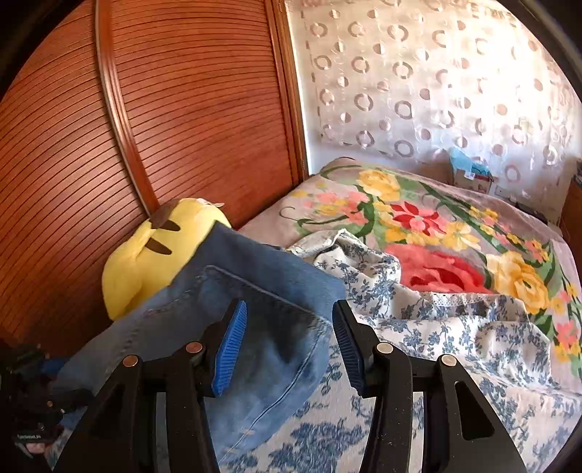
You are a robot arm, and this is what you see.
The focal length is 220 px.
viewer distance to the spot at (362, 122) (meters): 1.401
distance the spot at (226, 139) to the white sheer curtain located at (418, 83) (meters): 1.301
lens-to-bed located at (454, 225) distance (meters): 0.637
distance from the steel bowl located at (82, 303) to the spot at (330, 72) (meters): not in view
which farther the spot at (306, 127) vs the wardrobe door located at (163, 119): spot at (306, 127)
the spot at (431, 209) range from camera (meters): 0.718
